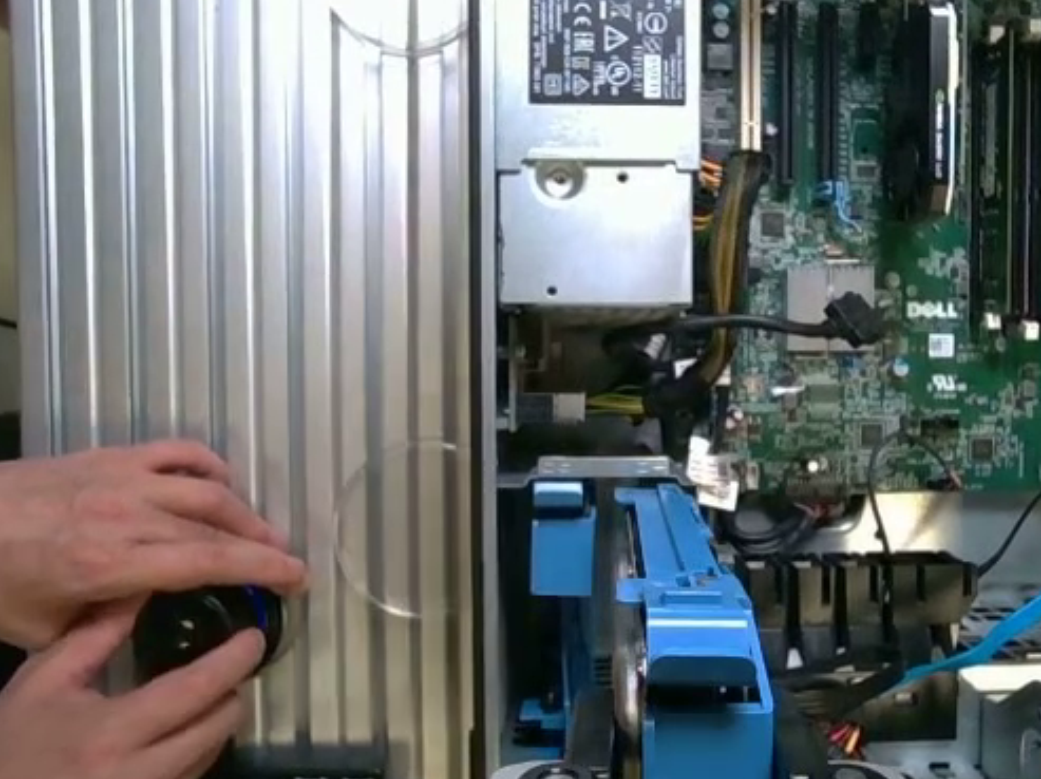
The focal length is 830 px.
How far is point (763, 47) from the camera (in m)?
0.41
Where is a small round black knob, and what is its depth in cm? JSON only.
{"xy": [182, 625], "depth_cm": 38.5}
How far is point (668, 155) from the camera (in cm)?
27.1
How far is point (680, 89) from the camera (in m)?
0.27
